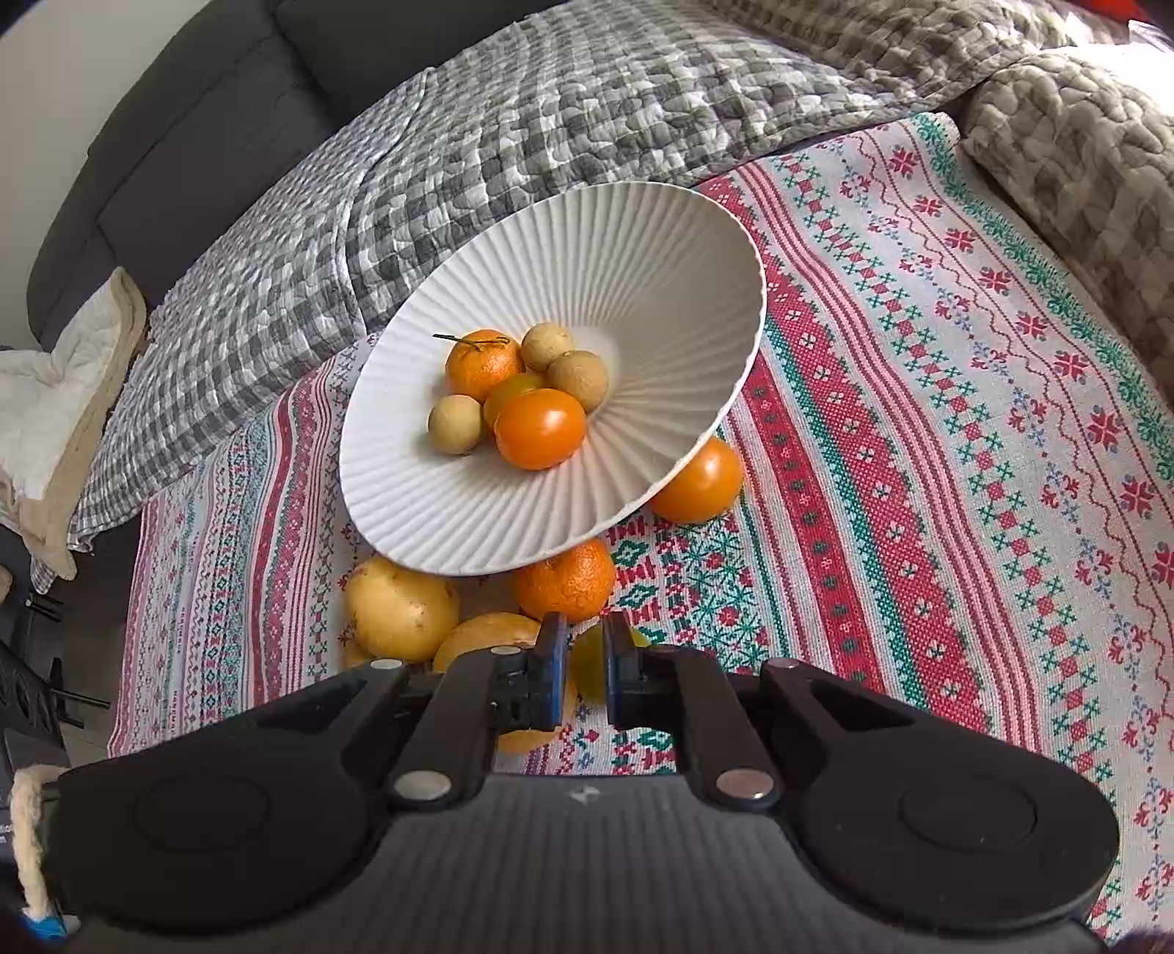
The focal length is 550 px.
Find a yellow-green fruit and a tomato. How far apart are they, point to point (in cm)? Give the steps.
Yellow-green fruit: at (405, 610), depth: about 19.6 cm
Tomato: at (540, 428), depth: about 20.4 cm
Difference in the image plane: about 8.5 cm
Depth difference = 20.4 - 19.6 = 0.8 cm
Straight-line distance = sqrt(difference in the image plane^2 + depth difference^2) = sqrt(8.5^2 + 0.8^2) = 8.5 cm
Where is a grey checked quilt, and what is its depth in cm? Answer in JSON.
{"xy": [588, 91], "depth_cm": 28.2}
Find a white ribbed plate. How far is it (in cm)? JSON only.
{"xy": [650, 273], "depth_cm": 23.2}
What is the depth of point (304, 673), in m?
0.250
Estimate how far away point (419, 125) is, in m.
0.436
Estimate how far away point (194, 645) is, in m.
0.322
